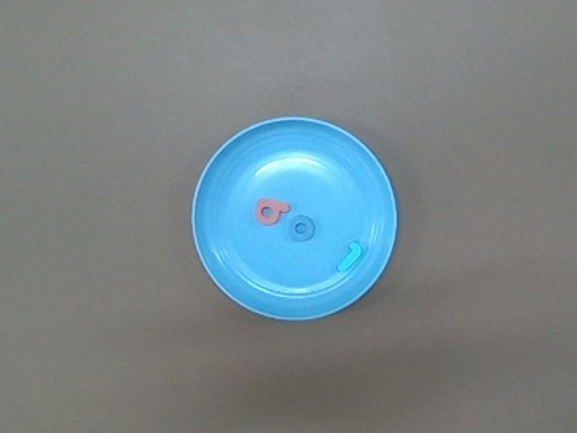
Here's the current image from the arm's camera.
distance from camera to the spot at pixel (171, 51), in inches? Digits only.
23.8
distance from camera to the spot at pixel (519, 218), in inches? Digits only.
23.8
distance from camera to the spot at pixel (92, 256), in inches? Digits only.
24.9
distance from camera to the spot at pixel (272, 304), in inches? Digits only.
24.0
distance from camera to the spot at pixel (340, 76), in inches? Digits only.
23.5
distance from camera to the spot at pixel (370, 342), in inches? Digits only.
24.7
